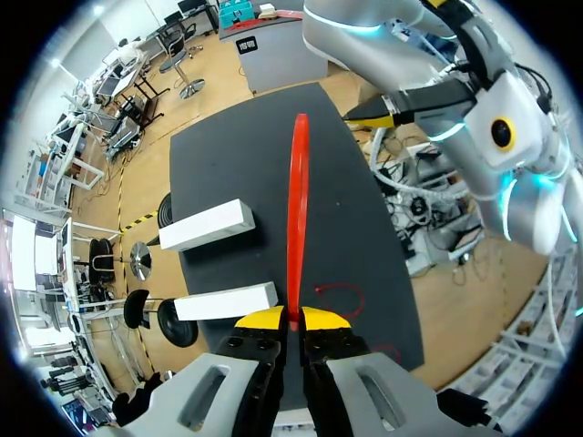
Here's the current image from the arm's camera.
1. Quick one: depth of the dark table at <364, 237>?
538 mm
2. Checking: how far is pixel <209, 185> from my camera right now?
601 mm
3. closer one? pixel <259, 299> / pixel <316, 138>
pixel <259, 299>
